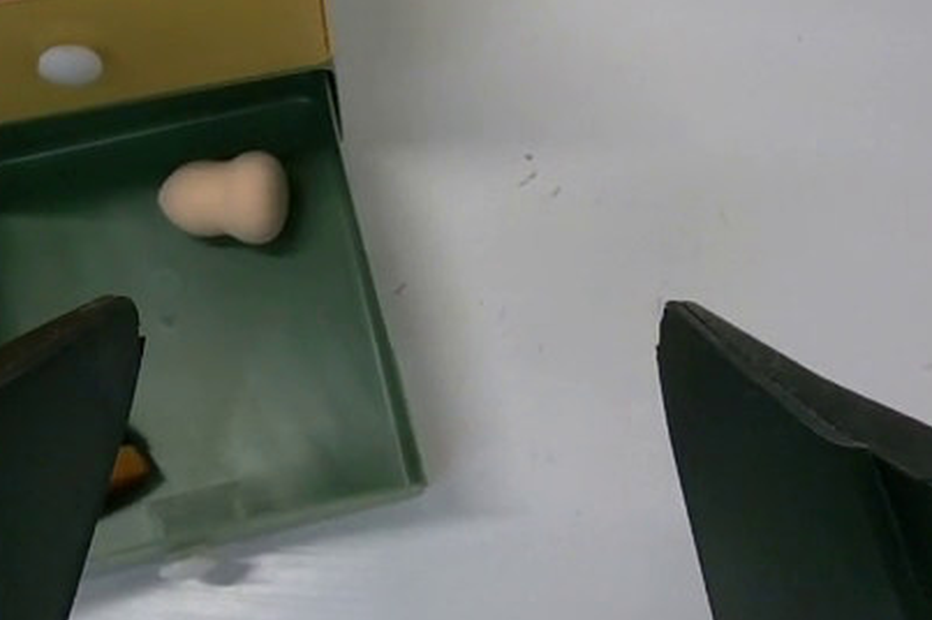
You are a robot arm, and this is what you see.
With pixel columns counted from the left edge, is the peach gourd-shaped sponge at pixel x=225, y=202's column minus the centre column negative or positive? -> Negative
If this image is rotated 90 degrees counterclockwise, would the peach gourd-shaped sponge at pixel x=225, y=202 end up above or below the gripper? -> Below
